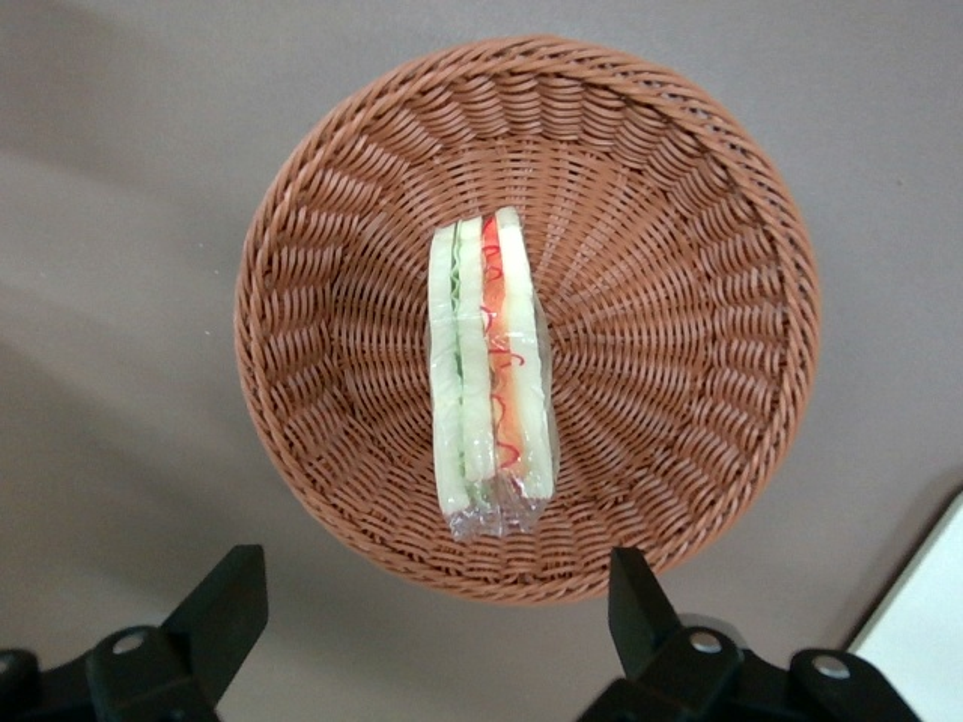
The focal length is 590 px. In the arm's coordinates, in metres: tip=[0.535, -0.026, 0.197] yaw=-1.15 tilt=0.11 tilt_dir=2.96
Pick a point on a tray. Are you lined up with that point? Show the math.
Tray: at (924, 626)
Where the gripper would land: (466, 448)
Error right in the picture ~ 0.291 m
Error up in the picture ~ -0.174 m
Picture right, in the arm's axes = (cos(yaw), sin(yaw)) = (cos(-1.15), sin(-1.15)) = (0.408, -0.913)
Picture up, in the arm's axes = (-sin(yaw), cos(yaw)) = (0.913, 0.408)
Move = error right * picture right + error up * picture up = 0.291 * (0.408, -0.913) + (-0.174) * (0.913, 0.408) = (-0.040, -0.337) m
New position = tip + move = (0.535, -0.026) + (-0.040, -0.337) = (0.495, -0.363) m
Length of the move = sqrt((-0.040)**2 + (-0.337)**2) = 0.339 m
Lined up (within 0.02 m)? 0.339 >= 0.02, so no
